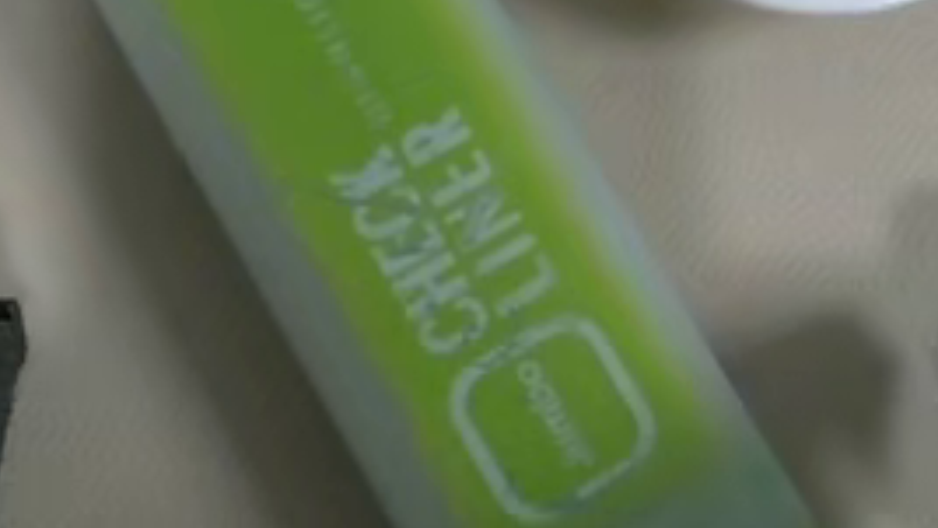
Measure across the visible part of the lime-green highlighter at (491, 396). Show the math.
Real span ≈ 2.3 cm
Opposite edges: (364, 469), (671, 294)
Span in pixels = √((671 − 364)² + (469 − 294)²) = 353 px
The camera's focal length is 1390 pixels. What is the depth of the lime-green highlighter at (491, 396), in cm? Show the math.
Distance from the camera = focal length × real span ÷ span in pixels = 1390 × 2.3 ÷ 353 = 9.1 cm
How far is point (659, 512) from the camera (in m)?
0.089
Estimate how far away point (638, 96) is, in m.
0.113
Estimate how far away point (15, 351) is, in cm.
10.3
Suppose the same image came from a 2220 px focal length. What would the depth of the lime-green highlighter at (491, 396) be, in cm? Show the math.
Distance from the camera = focal length × real span ÷ span in pixels = 2220 × 2.3 ÷ 353 = 14.5 cm
